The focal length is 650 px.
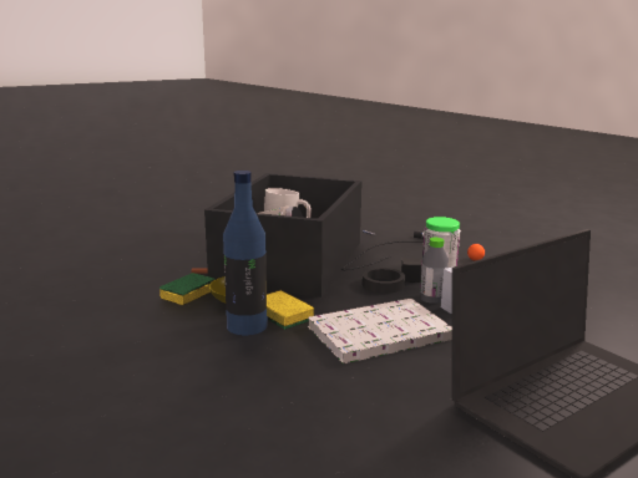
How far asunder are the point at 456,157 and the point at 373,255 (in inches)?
54.99

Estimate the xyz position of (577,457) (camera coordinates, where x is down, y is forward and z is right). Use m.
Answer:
(0.296, 0.856, 0.349)

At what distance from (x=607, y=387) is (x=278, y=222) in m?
0.71

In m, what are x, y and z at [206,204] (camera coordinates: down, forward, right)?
(-0.107, 2.088, -0.353)

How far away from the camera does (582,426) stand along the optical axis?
3.031ft

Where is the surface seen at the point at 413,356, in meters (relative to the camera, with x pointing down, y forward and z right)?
(0.209, 1.149, 0.167)

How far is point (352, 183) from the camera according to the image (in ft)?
5.54

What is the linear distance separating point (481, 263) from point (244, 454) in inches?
17.31

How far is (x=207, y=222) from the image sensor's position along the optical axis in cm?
142.0

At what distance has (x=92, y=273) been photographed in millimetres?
1523

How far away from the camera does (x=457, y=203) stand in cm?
214.8

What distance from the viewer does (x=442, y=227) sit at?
1.50m

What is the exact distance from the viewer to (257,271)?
1.20 m

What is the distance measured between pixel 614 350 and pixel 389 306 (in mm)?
433

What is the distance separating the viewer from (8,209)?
2004 mm

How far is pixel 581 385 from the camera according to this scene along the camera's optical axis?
3.380 feet
